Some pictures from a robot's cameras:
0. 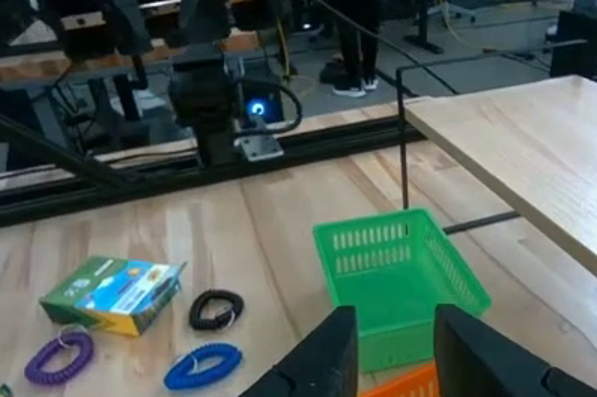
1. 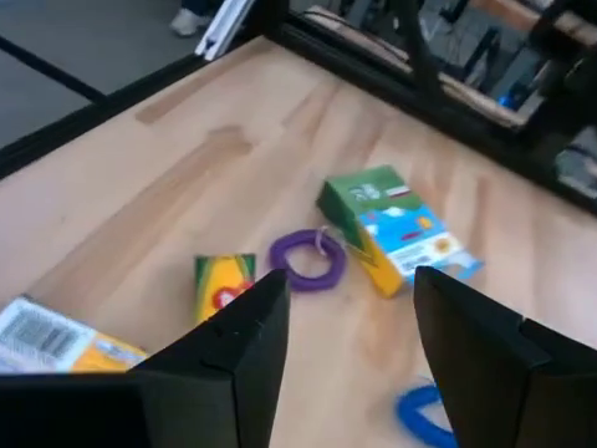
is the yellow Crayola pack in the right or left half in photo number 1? right
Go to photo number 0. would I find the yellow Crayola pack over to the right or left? left
